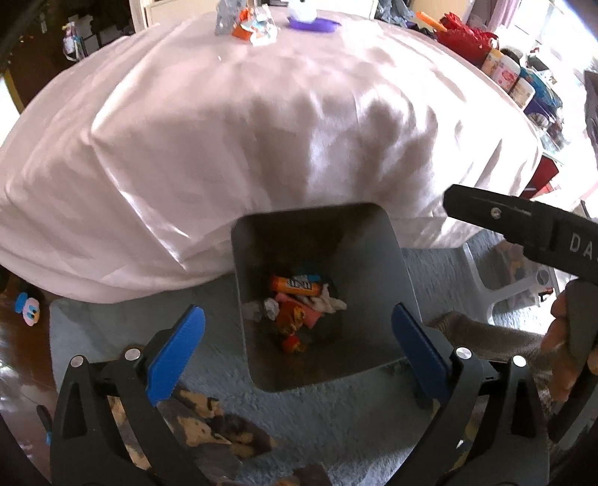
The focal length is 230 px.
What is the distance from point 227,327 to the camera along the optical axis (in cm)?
39.7

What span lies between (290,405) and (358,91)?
467 millimetres

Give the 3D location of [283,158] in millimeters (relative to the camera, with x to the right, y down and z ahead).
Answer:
(-13, -64, 173)

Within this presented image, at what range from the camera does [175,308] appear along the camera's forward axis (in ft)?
1.293

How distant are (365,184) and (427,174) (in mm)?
72

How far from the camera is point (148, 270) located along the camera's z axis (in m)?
0.250

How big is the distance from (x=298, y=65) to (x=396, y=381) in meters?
0.532

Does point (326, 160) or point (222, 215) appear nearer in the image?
point (326, 160)

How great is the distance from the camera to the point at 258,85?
121mm

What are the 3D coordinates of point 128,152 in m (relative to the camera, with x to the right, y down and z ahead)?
(-0.119, -0.062, 0.119)

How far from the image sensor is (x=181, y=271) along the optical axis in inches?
10.74

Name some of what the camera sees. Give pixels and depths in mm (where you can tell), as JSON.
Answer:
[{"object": "grey rug", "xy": [336, 430], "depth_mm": 331}, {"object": "grey bin", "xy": [396, 269], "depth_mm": 258}, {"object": "cartoon duck toy", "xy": [27, 308]}]

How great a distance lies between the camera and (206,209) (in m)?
0.206

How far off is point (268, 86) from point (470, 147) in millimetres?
216

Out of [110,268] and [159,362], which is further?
[110,268]

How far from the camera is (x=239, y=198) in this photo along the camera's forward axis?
21.1cm

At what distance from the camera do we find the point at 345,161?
0.627ft

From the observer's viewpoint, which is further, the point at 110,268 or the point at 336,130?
the point at 110,268
